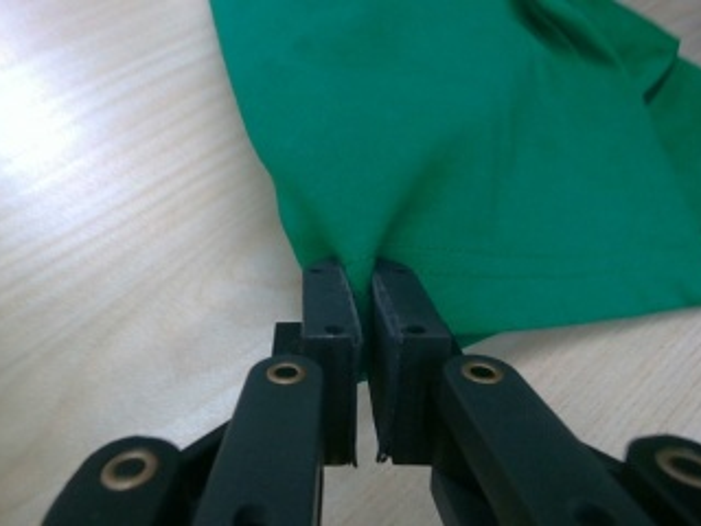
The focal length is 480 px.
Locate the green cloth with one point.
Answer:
[463,141]

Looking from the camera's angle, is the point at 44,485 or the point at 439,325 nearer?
the point at 439,325

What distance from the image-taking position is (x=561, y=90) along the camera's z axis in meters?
0.189

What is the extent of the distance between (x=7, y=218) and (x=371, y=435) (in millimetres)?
143

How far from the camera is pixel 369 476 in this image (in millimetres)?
120

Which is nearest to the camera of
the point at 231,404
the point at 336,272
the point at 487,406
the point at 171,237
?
the point at 487,406

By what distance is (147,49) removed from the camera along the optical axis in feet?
0.679

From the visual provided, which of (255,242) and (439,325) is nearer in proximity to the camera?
(439,325)

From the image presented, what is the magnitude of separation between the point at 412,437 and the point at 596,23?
0.671ft

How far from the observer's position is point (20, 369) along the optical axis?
0.422 feet

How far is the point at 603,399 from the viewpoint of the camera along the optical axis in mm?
134

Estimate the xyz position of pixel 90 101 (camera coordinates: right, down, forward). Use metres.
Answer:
(-0.107, -0.066, 0.187)

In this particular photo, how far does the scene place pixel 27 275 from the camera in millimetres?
144

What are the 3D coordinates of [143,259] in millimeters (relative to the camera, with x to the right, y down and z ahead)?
(-67, -1, 150)

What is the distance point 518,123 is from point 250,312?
0.379ft

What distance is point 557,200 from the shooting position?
0.535 feet

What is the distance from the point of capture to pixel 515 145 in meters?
0.170
